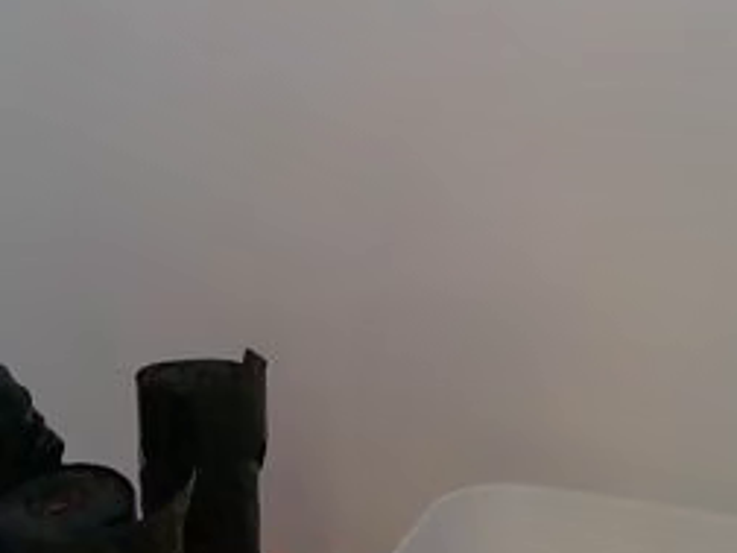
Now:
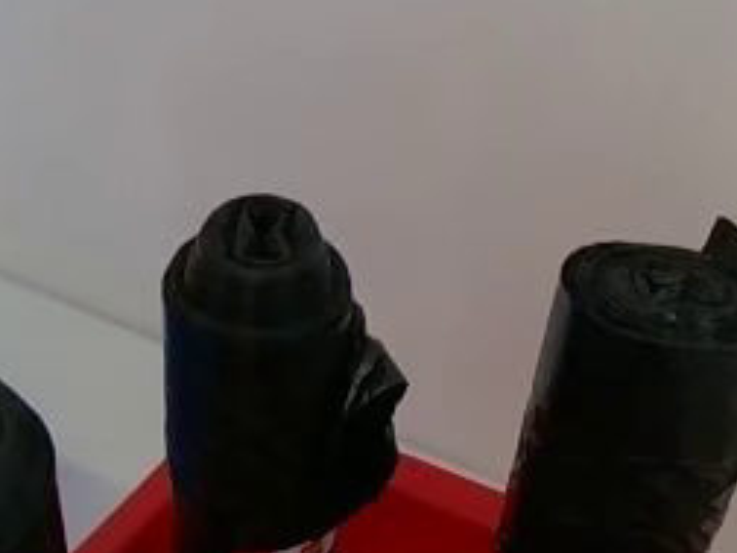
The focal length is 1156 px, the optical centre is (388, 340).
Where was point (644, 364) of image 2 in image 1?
[174, 404]
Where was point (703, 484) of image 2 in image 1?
[224, 467]
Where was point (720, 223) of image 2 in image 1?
[249, 353]
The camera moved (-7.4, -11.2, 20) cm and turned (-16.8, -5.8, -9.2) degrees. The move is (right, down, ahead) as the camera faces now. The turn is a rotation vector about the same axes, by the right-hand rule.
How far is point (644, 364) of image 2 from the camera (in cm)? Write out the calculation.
In image 1: (174, 404)
Lens distortion: small
With the camera's turn undone = (174, 404) rotated by (16.8, 5.8, 9.2) degrees = (309, 36)
Shift in x = 309 − 644 = -335 px
Pixels from centre = 309 − 388 = -79 px
Depth = (focal length × move right − pixels from centre × move ahead) ÷ shift = (1156 × (-7.4) − (-79) × 20) ÷ (-335) = (-8554.4 − (-1580)) ÷ (-335) = -6974.4 ÷ (-335) = 20.8 cm
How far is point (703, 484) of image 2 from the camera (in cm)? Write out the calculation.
In image 1: (224, 467)
Lens distortion: small
With the camera's turn undone = (224, 467) rotated by (16.8, 5.8, 9.2) degrees = (350, 108)
Shift in y = 108 − 484 = -376 px
Pixels from centre = 108 − 340 = -232 px
Depth = (focal length × move down − pixels from centre × move ahead) ÷ shift = (1156 × (-11.2) − (-232) × 20) ÷ (-376) = (-12947.2 − (-4640)) ÷ (-376) = -8307.2 ÷ (-376) = 22.1 cm
